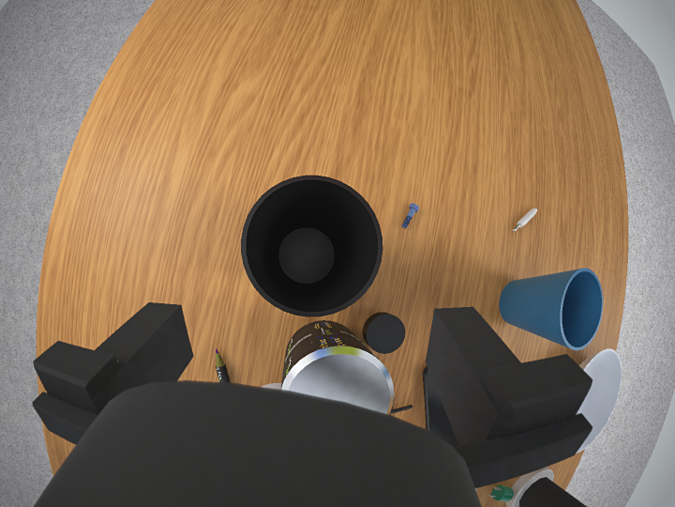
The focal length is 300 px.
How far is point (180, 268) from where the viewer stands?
0.265 metres

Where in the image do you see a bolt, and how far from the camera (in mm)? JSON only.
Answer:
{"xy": [410, 215], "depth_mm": 292}

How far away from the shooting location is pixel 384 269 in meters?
0.293

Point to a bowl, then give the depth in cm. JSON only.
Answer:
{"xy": [601, 391], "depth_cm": 31.4}

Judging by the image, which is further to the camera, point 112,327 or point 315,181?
point 112,327

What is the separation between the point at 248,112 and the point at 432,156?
0.206 meters

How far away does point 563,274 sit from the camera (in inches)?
8.75

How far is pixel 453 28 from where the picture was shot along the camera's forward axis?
333 millimetres

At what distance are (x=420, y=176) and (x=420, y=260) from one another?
91 mm

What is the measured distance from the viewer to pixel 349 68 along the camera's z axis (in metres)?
0.303

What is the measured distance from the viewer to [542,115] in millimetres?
343

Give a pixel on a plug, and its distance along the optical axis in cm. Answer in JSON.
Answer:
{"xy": [525, 219], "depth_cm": 31.3}

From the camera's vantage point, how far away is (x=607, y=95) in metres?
0.389

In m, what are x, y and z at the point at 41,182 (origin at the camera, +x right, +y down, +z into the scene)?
(-1.620, -0.388, 1.023)

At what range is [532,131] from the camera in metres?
0.336

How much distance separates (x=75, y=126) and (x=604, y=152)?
209.7 cm

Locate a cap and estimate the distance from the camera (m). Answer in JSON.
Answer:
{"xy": [383, 332], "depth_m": 0.271}

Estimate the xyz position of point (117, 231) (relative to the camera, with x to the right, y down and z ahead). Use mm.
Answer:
(-234, -23, 257)

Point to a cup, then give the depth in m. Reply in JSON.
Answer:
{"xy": [311, 246], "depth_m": 0.280}

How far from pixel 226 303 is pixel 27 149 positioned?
2012mm

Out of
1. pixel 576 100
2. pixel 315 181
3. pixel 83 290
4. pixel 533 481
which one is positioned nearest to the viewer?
pixel 315 181

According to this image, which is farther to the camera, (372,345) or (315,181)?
(372,345)

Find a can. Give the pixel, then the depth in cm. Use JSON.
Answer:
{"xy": [336, 367], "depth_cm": 17.1}
